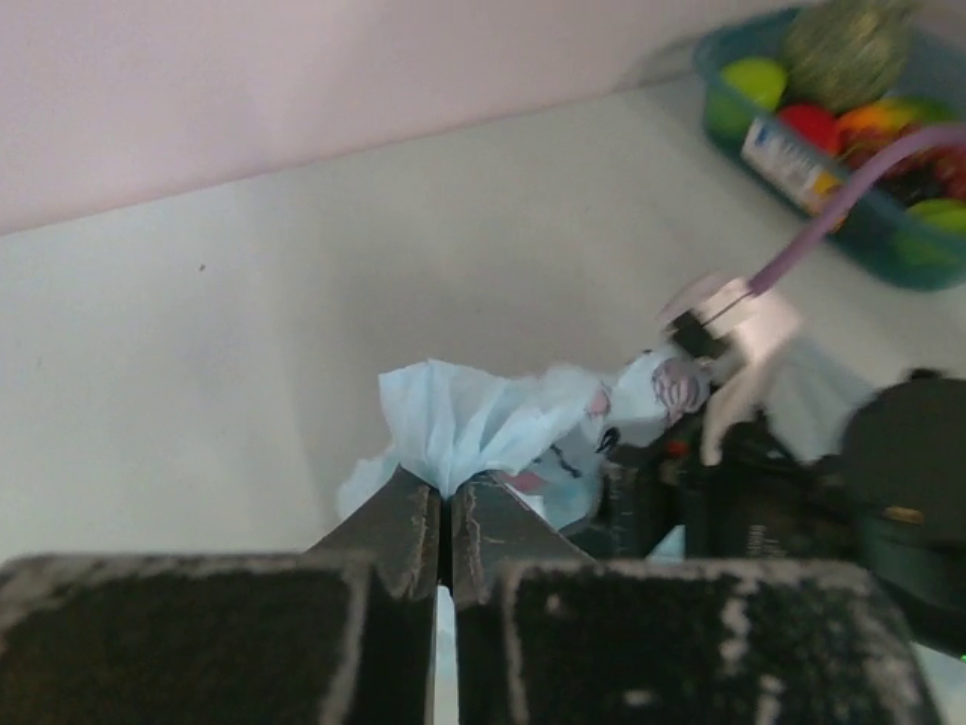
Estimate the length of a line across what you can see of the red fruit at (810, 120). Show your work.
Physical span ≈ 5.6 cm
Opposite edges: (791, 106), (839, 142)
Span in pixels = sqrt((839 - 791)^2 + (142 - 106)^2) = 60 px
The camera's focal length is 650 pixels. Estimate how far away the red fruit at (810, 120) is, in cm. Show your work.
Depth = focal length * physical span / span in pixels = 650 * 5.6 / 60 = 60.7 cm
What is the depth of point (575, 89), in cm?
72.7
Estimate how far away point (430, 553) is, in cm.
8.3
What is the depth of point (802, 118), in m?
0.61
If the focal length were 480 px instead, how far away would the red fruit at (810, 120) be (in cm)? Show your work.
Depth = focal length * physical span / span in pixels = 480 * 5.6 / 60 = 44.8 cm
